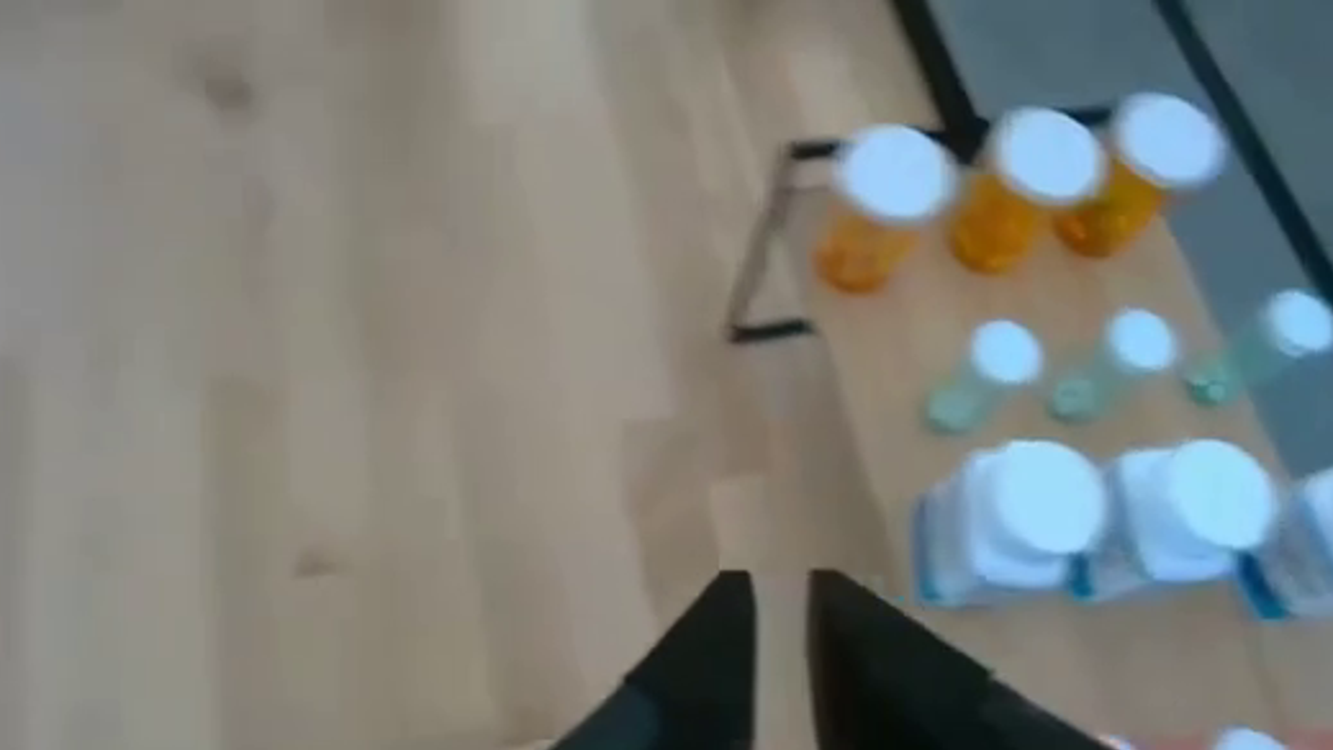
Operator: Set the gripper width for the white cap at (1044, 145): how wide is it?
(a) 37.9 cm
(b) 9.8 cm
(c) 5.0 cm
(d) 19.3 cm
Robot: c
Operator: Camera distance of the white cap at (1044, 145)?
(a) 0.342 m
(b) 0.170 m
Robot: a
